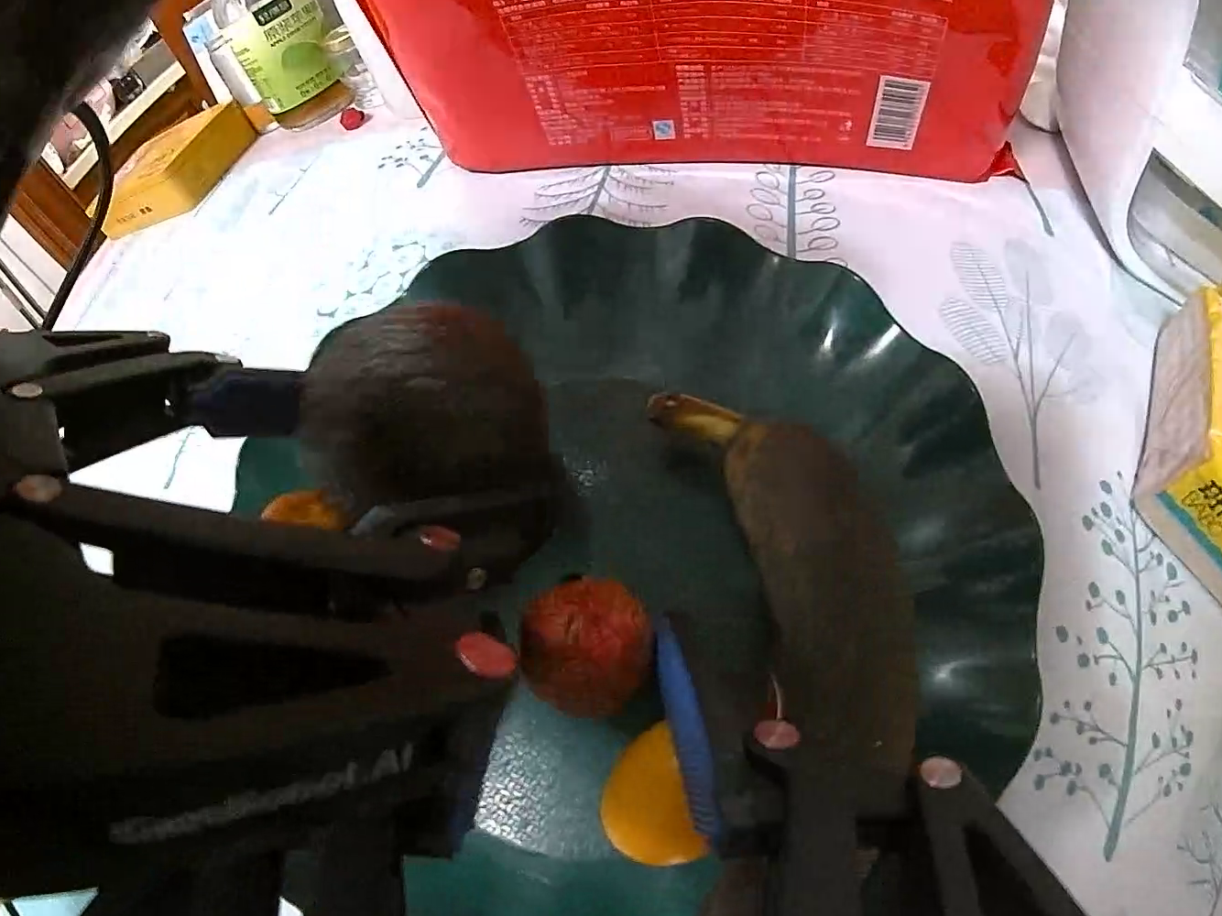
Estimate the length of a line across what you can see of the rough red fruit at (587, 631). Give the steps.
Real span ≈ 3.2 cm
Edge pixels: (581, 717), (592, 576)
Apparent span = √((592 - 581)² + (717 - 576)²) = 141 px
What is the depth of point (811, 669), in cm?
10.4
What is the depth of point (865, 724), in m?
0.094
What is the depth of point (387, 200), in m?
0.256
